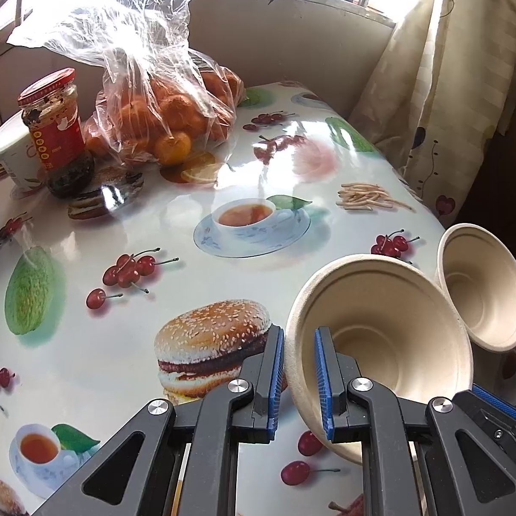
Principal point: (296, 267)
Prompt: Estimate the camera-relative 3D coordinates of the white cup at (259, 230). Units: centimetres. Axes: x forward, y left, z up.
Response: (23.4, 3.4, 3.4)

